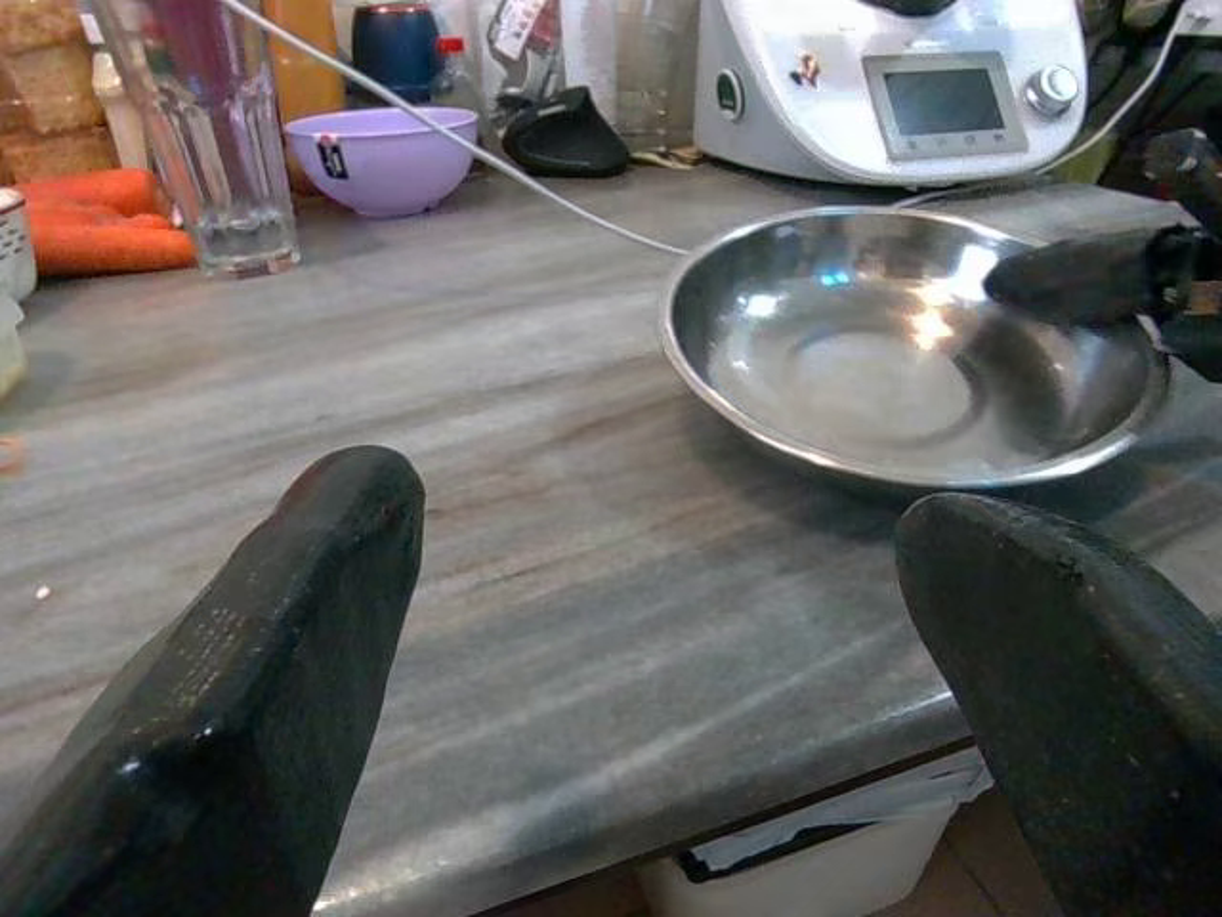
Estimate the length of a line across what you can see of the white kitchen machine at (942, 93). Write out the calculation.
Actual size ≈ 30.0 cm
Endpoints: (697, 93), (1085, 93)
Size in the image = 1085 − 697 = 388 px
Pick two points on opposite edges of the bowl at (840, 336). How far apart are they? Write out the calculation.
Actual size ≈ 15.3 cm
Endpoints: (662, 307), (1165, 390)
Size in the image = √((1165 − 662)² + (390 − 307)²) = 510 px
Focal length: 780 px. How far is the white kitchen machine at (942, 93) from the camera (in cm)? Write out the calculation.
Depth = focal length × actual size ÷ size in the image = 780 × 30.0 ÷ 388 = 60.3 cm
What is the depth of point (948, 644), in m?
0.09
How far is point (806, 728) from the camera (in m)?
0.17
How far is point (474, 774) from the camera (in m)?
0.16
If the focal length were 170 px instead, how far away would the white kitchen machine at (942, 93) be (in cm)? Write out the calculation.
Depth = focal length × actual size ÷ size in the image = 170 × 30.0 ÷ 388 = 13.1 cm
